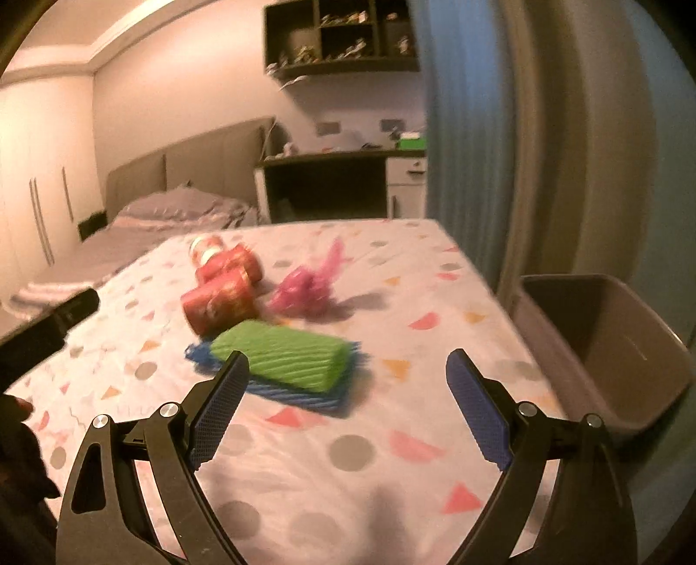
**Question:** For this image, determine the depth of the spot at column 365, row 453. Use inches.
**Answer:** 6.3 in

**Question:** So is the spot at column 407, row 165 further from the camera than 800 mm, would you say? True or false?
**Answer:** true

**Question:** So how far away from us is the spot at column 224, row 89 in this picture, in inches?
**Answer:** 58.5 in

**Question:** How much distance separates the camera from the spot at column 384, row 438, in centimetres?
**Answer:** 17.0 cm

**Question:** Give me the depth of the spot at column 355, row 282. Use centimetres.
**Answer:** 37.4 cm

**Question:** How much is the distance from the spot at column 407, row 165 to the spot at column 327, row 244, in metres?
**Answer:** 0.981 m

